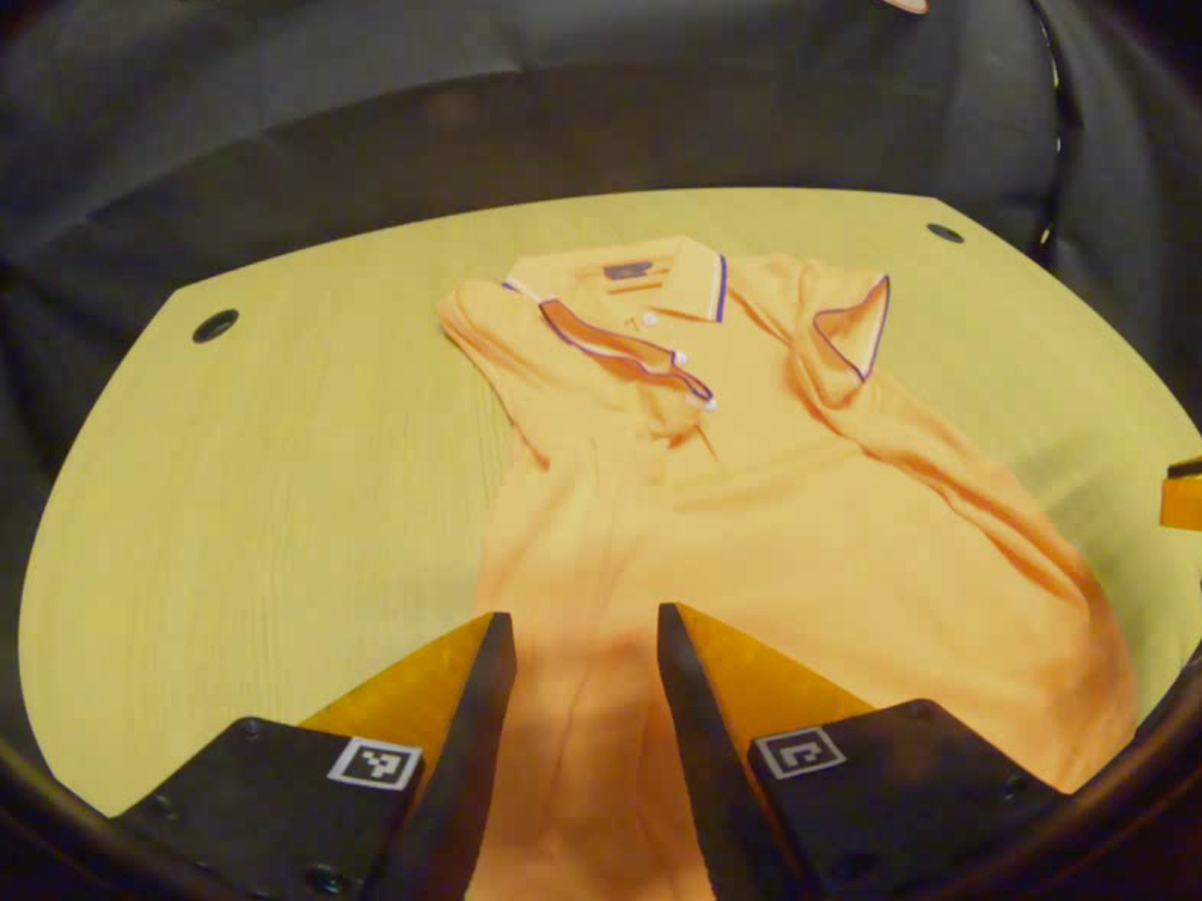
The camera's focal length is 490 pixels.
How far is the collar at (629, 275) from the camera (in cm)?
41.8
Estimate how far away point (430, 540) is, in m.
0.225
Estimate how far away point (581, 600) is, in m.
0.191
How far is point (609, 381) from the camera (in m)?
0.290
